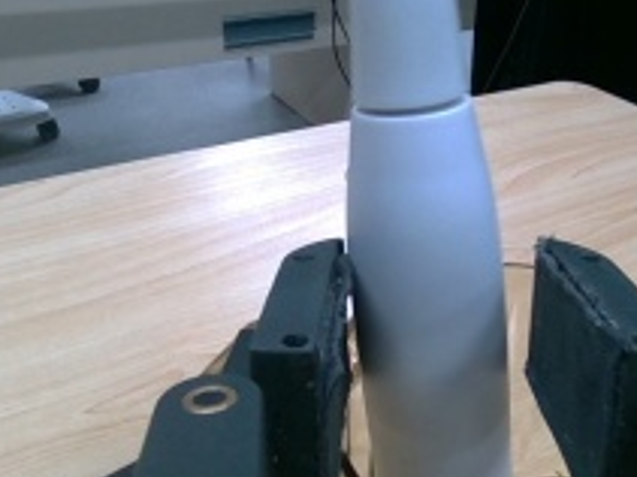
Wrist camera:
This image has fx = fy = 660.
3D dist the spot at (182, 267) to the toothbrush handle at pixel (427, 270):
23.4 centimeters
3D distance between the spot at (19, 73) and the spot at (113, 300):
107.3 centimeters
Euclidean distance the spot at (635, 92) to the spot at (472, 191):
130.3 centimeters
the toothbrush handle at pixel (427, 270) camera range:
9.3 centimeters
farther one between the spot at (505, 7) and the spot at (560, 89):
The spot at (505, 7)
